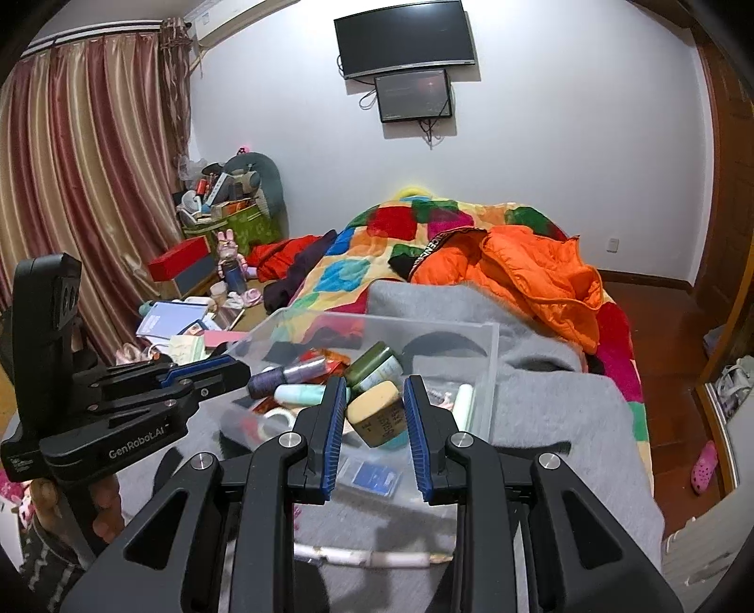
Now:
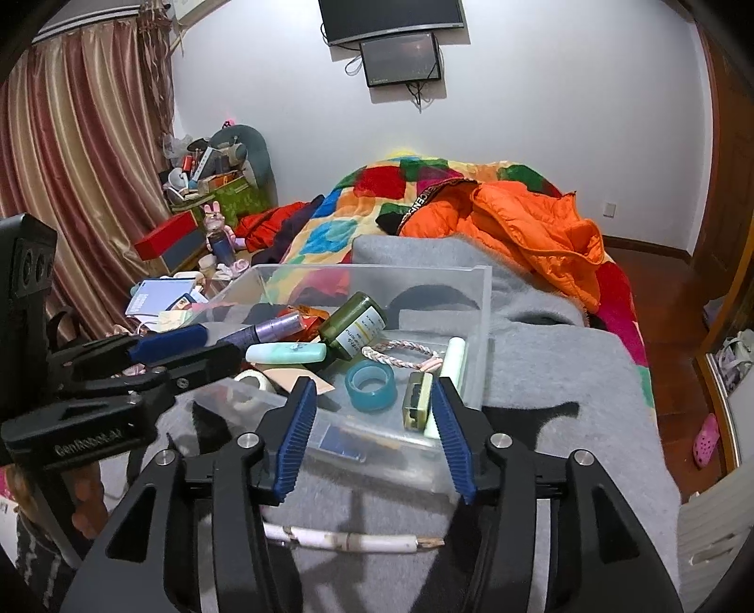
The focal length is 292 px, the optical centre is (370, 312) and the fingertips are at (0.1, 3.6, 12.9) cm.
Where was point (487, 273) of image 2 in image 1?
[495, 329]
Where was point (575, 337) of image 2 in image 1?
[570, 382]
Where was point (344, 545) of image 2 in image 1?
[367, 562]
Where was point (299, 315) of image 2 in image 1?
[324, 359]
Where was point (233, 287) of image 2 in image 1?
[258, 328]
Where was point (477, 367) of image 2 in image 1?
[484, 410]
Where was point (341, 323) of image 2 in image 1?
[364, 369]
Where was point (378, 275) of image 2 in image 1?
[395, 325]
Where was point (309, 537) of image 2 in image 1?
[336, 555]
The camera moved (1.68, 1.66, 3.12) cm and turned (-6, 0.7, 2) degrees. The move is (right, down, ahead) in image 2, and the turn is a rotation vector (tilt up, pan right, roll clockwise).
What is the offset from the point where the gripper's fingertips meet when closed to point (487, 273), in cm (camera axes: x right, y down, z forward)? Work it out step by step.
Match in image 1: (495, 329)
Lens distortion: too large to triangulate
Depth by eye ≈ 21.4 cm
Right of the camera ≈ 9.1 cm
Down from the camera ≈ -3.1 cm
From the fingertips = (right, down, depth) - fingertips = (9.1, -3.1, 21.4) - (0.1, 3.6, 12.9) = (9.0, -6.7, 8.5) cm
Would closing now pinch that exact spot? no
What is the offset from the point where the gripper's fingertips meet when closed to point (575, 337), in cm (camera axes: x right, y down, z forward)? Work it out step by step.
Match in image 1: (570, 382)
Lens distortion: too large to triangulate
Depth by eye ≈ 23.2 cm
Right of the camera ≈ 19.9 cm
Down from the camera ≈ 2.4 cm
From the fingertips = (right, down, depth) - fingertips = (19.9, 2.4, 23.2) - (0.1, 3.6, 12.9) = (19.8, -1.2, 10.3) cm
Would closing now pinch that exact spot? no
